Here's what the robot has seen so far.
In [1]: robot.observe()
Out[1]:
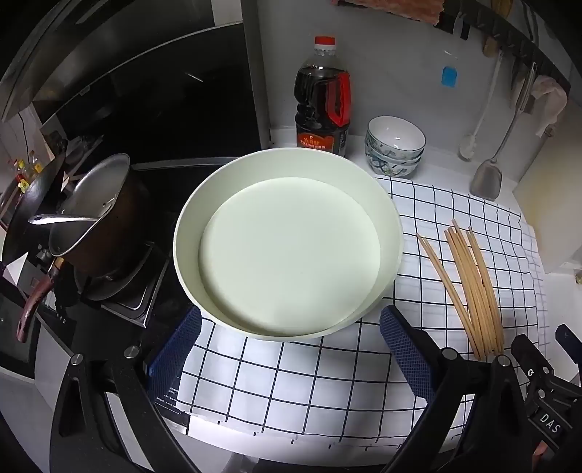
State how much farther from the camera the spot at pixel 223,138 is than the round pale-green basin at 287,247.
around 10.3 centimetres

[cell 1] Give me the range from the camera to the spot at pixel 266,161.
around 34.9 centimetres

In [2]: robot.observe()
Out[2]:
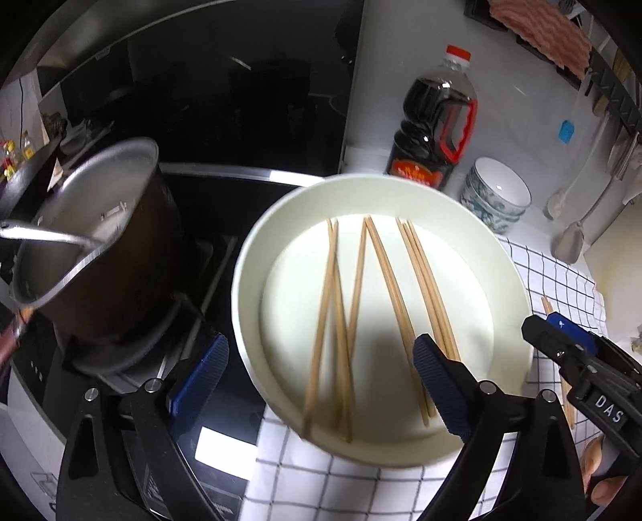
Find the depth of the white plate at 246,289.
around 19.4 centimetres

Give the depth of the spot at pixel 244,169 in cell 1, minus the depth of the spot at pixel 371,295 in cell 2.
10.0 centimetres

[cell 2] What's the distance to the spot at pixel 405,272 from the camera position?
around 26.4 centimetres

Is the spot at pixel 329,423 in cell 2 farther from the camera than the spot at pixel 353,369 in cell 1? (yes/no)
no

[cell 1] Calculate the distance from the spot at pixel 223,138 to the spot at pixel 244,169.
around 13.2 centimetres

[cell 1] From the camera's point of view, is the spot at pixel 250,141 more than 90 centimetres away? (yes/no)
no

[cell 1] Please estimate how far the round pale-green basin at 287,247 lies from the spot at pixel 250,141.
around 24.7 centimetres

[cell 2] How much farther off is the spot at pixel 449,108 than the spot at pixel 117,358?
around 6.0 centimetres

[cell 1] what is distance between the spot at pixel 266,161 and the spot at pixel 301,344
around 28.1 centimetres

